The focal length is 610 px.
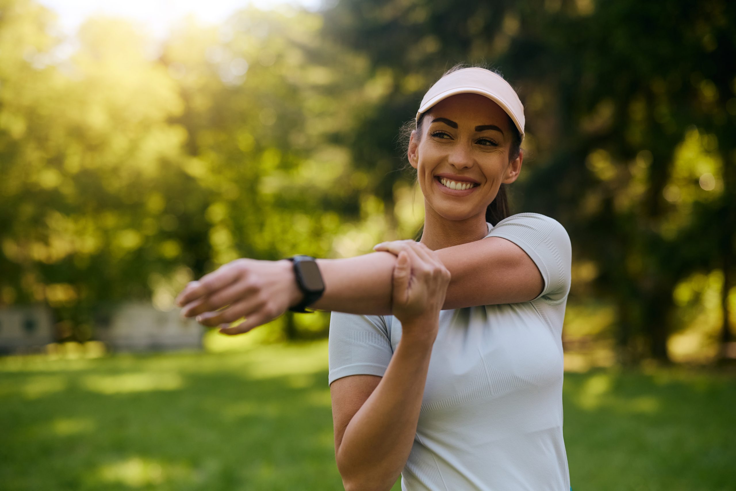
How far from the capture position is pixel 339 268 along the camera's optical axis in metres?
1.09

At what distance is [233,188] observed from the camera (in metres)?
25.8

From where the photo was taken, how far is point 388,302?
116cm

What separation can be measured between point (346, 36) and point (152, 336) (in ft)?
42.1

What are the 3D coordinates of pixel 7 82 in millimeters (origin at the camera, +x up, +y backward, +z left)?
(3983, -14953, 8850)

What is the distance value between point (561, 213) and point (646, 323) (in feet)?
9.02

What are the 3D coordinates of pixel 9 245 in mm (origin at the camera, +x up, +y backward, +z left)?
(0, -17891, 10521)

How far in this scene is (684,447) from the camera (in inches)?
275

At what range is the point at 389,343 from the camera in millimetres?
1519

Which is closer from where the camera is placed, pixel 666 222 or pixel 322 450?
pixel 322 450

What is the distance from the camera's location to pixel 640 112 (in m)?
11.6

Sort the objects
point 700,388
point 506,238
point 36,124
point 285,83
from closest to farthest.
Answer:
point 506,238 < point 700,388 < point 36,124 < point 285,83

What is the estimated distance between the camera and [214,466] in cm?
667

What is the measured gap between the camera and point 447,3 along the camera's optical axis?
1159 cm

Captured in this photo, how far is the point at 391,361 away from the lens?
128 centimetres

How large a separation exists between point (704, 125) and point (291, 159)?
19.4 metres

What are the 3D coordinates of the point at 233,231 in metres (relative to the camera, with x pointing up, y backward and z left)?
(0.60, -25.44, 5.63)

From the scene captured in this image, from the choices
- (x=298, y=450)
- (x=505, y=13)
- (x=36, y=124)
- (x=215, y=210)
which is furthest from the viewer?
(x=215, y=210)

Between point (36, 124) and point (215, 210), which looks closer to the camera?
point (36, 124)

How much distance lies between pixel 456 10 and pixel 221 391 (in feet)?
28.3

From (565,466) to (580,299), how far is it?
13662mm

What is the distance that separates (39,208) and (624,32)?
582 inches

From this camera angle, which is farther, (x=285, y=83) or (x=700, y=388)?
(x=285, y=83)
